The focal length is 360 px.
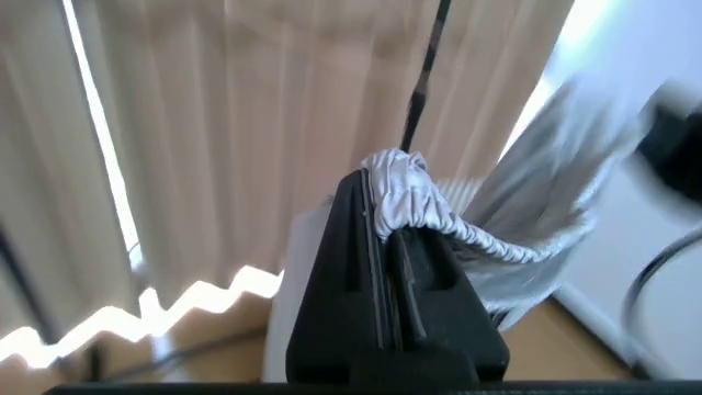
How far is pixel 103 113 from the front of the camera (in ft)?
2.331

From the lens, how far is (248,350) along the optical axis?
1.047 m

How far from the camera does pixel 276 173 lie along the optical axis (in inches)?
39.12

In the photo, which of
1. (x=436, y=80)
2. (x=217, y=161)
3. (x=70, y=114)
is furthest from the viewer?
(x=436, y=80)

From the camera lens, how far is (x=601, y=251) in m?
1.256

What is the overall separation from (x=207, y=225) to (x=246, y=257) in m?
0.205

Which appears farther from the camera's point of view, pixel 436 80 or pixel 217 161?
pixel 436 80

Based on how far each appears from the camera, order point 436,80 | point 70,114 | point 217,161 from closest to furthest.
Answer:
point 70,114
point 217,161
point 436,80

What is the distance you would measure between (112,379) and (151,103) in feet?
2.414

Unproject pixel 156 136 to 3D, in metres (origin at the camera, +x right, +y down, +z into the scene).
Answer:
(-0.420, -0.134, 0.798)

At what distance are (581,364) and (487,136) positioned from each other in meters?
0.872

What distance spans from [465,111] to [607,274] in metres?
0.788

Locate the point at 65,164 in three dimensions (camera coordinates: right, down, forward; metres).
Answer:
(-0.585, -0.067, 0.747)

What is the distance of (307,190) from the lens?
1084 millimetres

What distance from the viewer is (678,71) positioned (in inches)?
41.13

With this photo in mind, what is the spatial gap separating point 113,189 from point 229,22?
45.7 centimetres

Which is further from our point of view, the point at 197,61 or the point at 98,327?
the point at 98,327

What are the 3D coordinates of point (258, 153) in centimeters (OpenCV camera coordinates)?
(-22.2, -11.3, 93.2)

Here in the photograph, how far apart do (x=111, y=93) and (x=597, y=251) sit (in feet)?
5.093

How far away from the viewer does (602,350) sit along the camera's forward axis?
1.269m

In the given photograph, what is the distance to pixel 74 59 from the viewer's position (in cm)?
63.7

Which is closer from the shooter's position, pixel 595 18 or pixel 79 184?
pixel 79 184

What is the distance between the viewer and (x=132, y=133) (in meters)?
0.764
